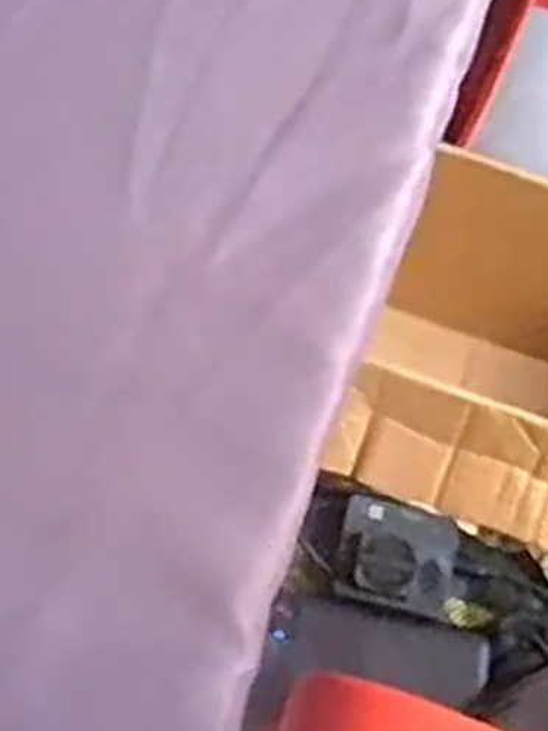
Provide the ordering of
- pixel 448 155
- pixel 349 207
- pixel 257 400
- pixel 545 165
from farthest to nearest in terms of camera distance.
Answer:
1. pixel 545 165
2. pixel 448 155
3. pixel 349 207
4. pixel 257 400

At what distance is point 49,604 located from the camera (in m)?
0.384

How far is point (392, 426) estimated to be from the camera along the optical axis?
820 mm

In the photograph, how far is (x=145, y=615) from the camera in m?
0.384

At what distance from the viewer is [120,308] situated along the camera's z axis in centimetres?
44.0

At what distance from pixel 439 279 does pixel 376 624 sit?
33.1cm

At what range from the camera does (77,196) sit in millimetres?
461

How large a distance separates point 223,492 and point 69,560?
0.057 metres

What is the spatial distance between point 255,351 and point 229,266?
0.038 m

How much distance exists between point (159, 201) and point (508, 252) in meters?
0.557

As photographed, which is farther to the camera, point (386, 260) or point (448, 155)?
point (448, 155)

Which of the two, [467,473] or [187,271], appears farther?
[467,473]

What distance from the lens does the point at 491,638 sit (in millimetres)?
808

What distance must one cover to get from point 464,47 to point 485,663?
1.425ft

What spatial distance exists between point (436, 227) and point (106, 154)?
0.545 meters

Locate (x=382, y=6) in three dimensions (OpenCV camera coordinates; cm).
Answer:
(5.0, -16.5, 52.6)

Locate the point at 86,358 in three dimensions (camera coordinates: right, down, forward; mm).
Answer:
(-70, -3, 428)

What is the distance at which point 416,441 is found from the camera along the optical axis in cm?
81.9

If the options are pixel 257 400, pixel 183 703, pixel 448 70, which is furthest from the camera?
pixel 448 70

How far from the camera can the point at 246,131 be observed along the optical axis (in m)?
0.485

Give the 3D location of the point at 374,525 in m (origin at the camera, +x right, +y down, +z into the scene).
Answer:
(0.069, 0.110, 0.821)

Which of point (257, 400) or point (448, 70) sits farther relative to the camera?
point (448, 70)

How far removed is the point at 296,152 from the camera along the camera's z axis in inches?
19.06
